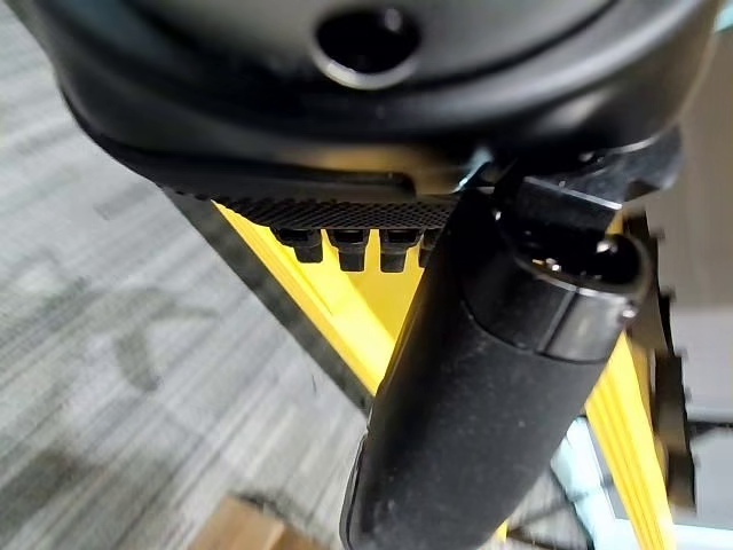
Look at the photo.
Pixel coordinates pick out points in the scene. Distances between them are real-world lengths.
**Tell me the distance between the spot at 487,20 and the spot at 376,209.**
Close to 4.9 cm.

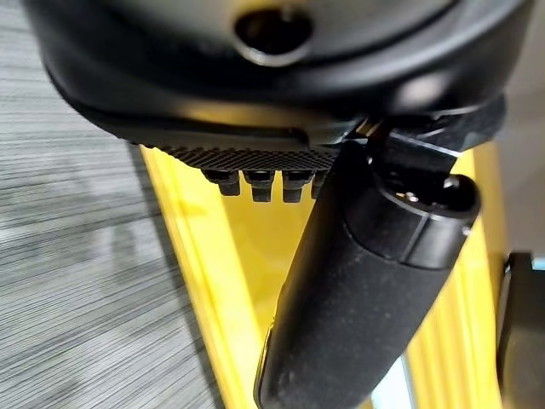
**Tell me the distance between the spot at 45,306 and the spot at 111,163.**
Close to 28.4 cm.

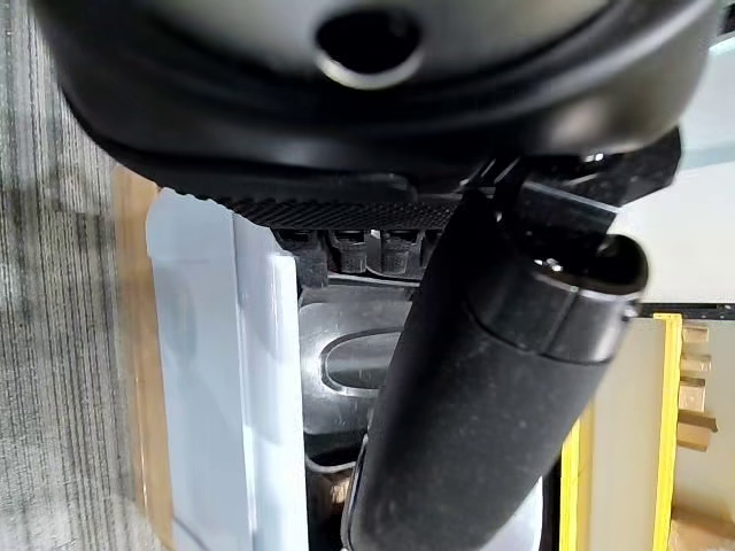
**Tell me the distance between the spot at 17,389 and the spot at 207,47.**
Close to 55.2 cm.

